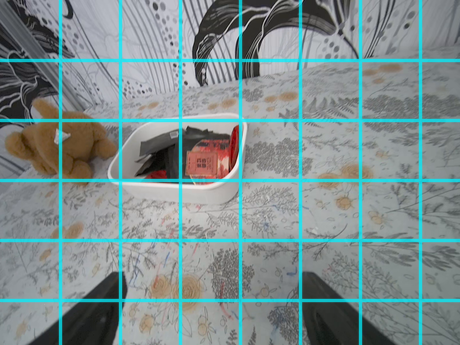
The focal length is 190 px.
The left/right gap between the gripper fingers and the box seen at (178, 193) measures 5.5 centimetres left.
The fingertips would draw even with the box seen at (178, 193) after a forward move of 19.4 centimetres.
